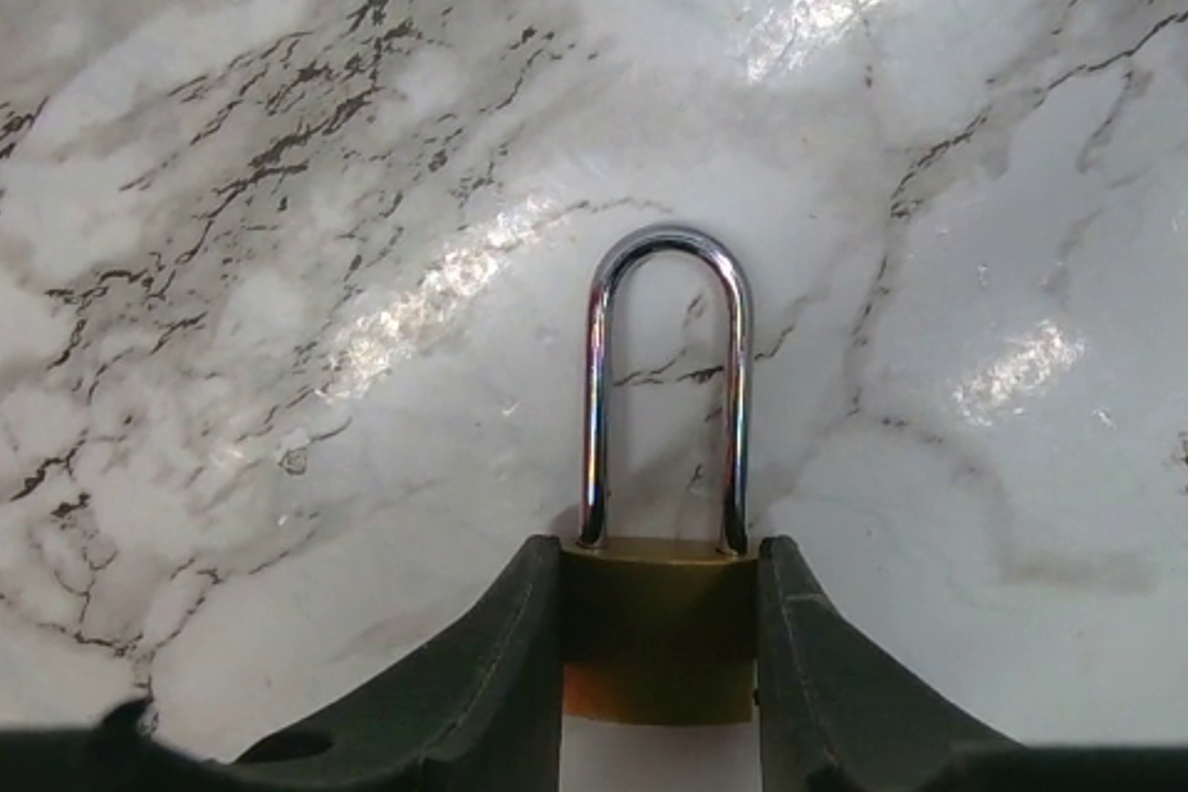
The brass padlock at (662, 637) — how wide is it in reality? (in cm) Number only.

2.5

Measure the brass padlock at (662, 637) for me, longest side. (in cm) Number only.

7.3

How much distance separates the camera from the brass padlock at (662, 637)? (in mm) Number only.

139

